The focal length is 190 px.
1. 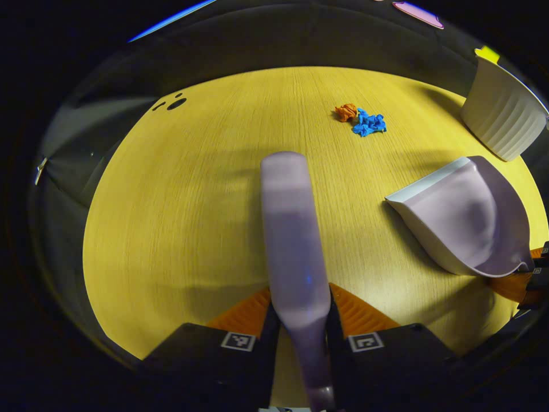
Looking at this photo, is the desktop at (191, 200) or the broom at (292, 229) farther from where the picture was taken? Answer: The desktop.
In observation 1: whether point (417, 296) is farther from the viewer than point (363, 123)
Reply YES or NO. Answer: NO.
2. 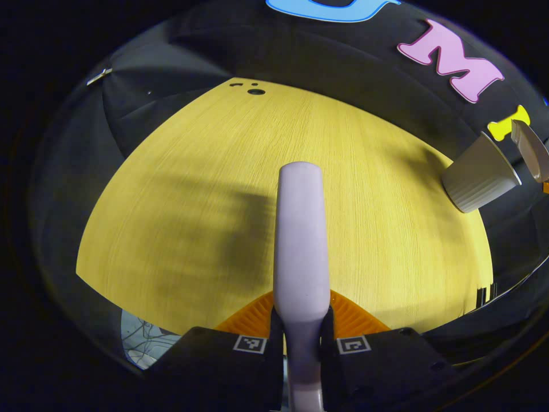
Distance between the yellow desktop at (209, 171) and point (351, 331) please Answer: 28.6 centimetres.
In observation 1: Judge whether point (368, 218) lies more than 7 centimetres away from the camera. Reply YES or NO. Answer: YES.
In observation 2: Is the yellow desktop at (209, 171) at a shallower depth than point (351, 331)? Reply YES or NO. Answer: NO.
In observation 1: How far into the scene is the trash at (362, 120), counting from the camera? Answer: 19.2 centimetres.
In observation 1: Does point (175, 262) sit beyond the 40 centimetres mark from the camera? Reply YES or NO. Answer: NO.
